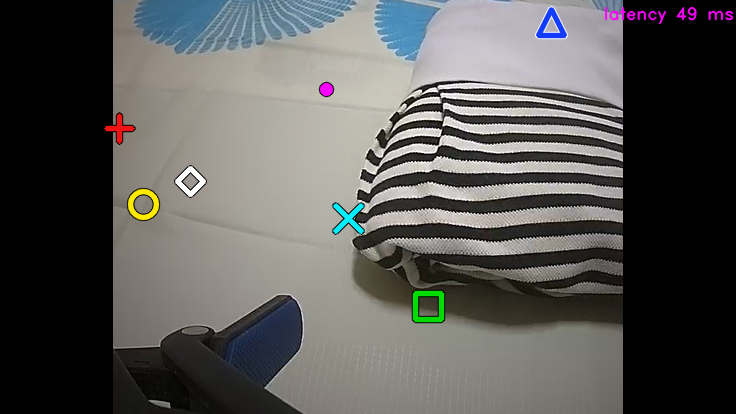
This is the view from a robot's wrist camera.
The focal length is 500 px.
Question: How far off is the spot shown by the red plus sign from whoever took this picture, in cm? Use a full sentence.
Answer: In camera coordinates, the spot shown by the red plus sign has a depth of 40.2 centimeters.

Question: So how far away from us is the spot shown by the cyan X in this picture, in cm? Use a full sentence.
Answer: The spot shown by the cyan X lies at roughly 34.8 centimeters from the camera.

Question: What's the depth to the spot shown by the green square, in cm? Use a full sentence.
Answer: The spot shown by the green square lies at roughly 30.5 centimeters from the camera.

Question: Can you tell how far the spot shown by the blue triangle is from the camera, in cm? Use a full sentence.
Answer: The range from the camera to the spot shown by the blue triangle is 37.3 centimeters.

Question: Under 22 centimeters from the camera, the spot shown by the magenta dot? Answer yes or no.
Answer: No

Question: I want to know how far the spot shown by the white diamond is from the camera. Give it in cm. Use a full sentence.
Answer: Relative to the camera, the spot shown by the white diamond sits at a depth of 36.7 centimeters.

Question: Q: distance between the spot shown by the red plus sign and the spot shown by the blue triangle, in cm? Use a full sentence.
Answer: The actual distance between the spot shown by the red plus sign and the spot shown by the blue triangle is close to 38.0 centimeters.

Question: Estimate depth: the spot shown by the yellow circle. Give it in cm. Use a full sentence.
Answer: The z-distance from the camera to the spot shown by the yellow circle is 35.1 centimeters.

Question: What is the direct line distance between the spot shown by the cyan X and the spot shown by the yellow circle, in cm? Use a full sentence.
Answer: As the crow flies, the spot shown by the cyan X to the spot shown by the yellow circle is 15.7 centimeters.

